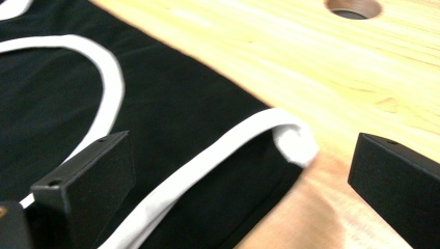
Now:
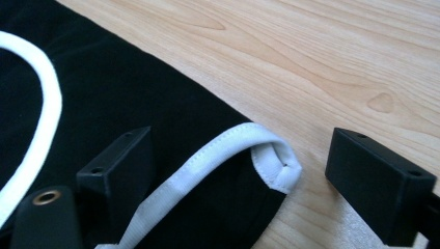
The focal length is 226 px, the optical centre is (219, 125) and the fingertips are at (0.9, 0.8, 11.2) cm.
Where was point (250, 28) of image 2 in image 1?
[276, 42]
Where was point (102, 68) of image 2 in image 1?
[152, 67]
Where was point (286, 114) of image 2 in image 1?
[305, 110]
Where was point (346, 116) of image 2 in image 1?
[357, 114]
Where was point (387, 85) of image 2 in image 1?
[393, 91]
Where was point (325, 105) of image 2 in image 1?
[339, 105]
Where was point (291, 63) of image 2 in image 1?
[309, 71]
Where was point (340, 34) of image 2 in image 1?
[354, 50]
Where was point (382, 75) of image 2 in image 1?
[389, 83]
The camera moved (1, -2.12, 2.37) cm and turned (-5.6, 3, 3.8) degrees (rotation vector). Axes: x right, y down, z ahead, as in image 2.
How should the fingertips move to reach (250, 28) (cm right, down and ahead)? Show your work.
Same point in image 1: (276, 42)
Lens distortion: small
With the camera's turn undone = (276, 42) rotated by (5.6, -3, -3.8) degrees = (259, 14)
Parallax in y = 14 - 28 = -14 px
Pixels from centre = 14 - 125 = -111 px
Depth = (focal length × move down - pixels from centre × move ahead) / parallax = (226 × (-2.12) - (-111) × 2.37) / (-14) = (-479.12 - (-263.07)) / (-14) = -216.05 / (-14) = 15.4 cm
Right of the camera = (x - centre x) × depth / focal length = (250 - 219) × 15.4 / 226 = 2.1 cm
Down from the camera = (y - centre y) × depth / focal length = (28 - 125) × 15.4 / 226 = -6.6 cm
From the fingertips = (right, down, depth) - fingertips = (2.1, -6.6, 15.4) - (0.9, 0.8, 11.2) = (1.2, -7.4, 4.2) cm
Between the fingers? no
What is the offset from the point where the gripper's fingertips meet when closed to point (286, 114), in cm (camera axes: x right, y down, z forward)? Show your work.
Same point in image 1: (305, 110)
Lens distortion: small
With the camera's turn undone = (305, 110) rotated by (5.6, -3, -3.8) degrees = (291, 83)
Parallax in y = 83 - 114 = -31 px
Pixels from centre = 83 - 125 = -42 px
Depth = (focal length × move down - pixels from centre × move ahead) / parallax = (226 × (-2.12) - (-42) × 2.37) / (-31) = (-479.12 - (-99.54)) / (-31) = -379.58 / (-31) = 12.2 cm
Right of the camera = (x - centre x) × depth / focal length = (286 - 219) × 12.2 / 226 = 3.6 cm
Down from the camera = (y - centre y) × depth / focal length = (114 - 125) × 12.2 / 226 = -0.6 cm
From the fingertips = (right, down, depth) - fingertips = (3.6, -0.6, 12.2) - (0.9, 0.8, 11.2) = (2.7, -1.4, 1.0) cm
Between the fingers? maybe
